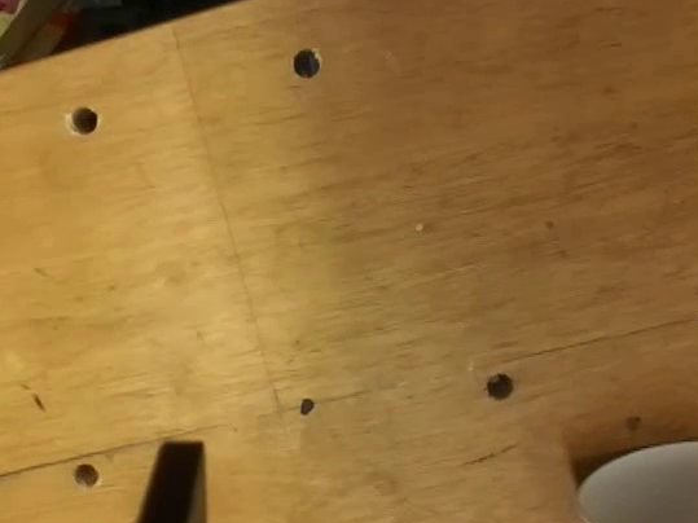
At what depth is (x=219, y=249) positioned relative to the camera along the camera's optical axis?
340 mm

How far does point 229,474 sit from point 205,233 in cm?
9.1

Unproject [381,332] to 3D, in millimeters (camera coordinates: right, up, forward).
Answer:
(11, -26, 343)

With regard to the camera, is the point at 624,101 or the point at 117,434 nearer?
the point at 624,101

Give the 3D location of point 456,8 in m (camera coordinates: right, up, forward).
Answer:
(0.035, 0.083, 0.326)

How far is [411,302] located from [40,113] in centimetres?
14.7

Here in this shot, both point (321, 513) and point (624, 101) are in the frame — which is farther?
point (321, 513)

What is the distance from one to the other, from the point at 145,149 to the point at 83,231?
0.124 feet

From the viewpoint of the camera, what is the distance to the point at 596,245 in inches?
13.24

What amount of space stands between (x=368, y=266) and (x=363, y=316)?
18 mm

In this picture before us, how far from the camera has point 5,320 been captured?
0.346 metres

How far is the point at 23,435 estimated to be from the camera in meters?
0.352

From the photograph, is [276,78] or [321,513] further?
[321,513]

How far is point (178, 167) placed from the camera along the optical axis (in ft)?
1.103

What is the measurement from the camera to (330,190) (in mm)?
336

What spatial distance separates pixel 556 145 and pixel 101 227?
0.161 metres

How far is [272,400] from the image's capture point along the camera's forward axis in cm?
34.7

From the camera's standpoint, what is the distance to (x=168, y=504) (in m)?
0.130

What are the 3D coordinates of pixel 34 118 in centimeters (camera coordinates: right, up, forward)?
(-11.1, 5.0, 33.5)

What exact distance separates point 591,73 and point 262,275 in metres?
0.130

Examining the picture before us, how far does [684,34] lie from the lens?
1.069 ft
